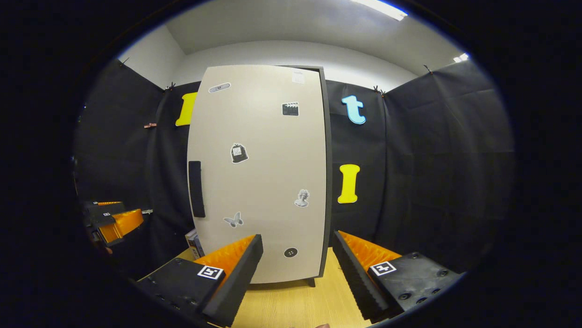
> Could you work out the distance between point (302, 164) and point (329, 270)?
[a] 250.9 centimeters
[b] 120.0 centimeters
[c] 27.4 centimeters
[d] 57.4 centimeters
d
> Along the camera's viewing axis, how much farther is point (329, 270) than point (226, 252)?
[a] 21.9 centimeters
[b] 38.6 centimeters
b
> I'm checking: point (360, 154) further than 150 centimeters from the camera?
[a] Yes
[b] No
b
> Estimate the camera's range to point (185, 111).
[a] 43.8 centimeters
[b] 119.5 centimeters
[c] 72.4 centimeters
c
